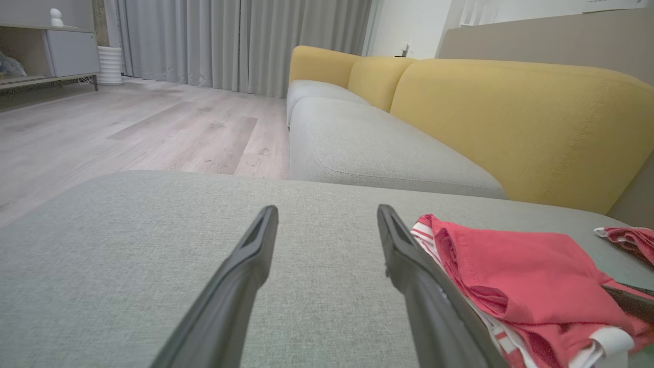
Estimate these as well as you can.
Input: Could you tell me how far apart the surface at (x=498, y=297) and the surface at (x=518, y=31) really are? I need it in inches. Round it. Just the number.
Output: 56
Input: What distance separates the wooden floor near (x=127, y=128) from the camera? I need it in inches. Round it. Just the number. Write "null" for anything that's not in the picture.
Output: 59
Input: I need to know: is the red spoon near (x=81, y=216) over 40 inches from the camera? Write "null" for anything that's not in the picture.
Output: null
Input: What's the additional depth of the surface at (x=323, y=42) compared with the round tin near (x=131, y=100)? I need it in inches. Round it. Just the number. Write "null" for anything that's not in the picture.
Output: null
